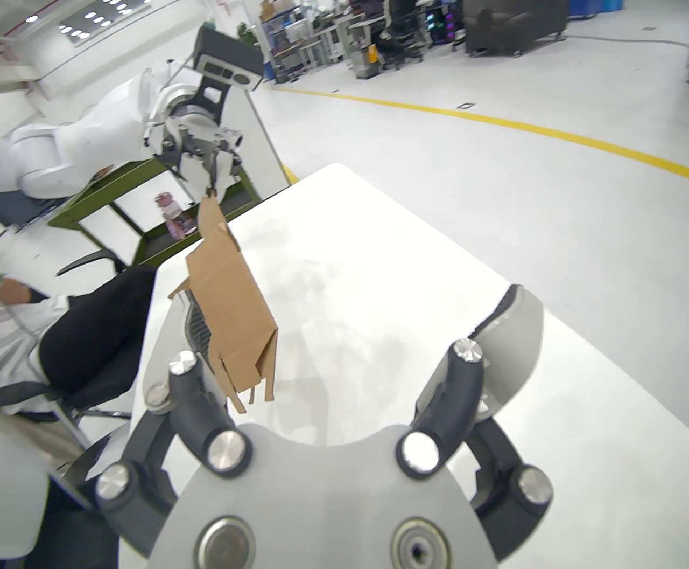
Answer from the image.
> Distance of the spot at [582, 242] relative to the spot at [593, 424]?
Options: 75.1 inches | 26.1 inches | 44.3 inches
44.3 inches
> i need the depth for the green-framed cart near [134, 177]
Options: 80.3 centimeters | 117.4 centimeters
80.3 centimeters
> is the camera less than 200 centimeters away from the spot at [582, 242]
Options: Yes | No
Yes
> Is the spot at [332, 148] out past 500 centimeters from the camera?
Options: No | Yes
No
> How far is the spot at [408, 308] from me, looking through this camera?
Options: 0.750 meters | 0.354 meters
0.354 meters
